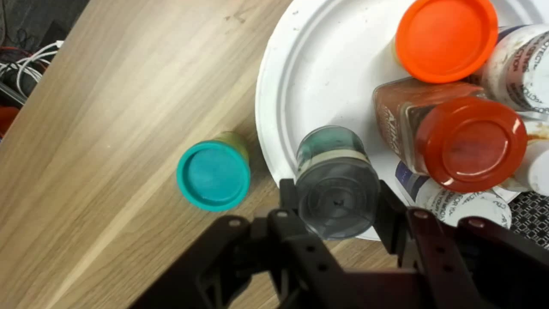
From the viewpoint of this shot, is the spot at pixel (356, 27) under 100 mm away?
No
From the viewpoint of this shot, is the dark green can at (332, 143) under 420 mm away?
Yes
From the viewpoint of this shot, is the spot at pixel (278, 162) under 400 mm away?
Yes
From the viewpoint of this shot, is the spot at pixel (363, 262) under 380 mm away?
Yes
